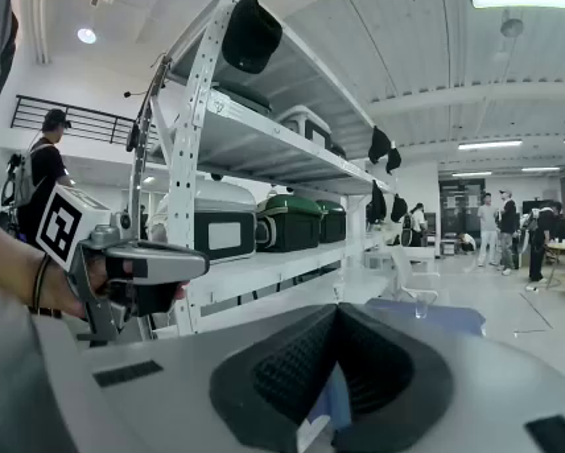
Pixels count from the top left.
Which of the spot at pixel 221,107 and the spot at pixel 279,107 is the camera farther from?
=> The spot at pixel 279,107
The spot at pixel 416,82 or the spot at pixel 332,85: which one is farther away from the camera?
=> The spot at pixel 416,82
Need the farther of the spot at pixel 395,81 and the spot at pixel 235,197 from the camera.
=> The spot at pixel 395,81
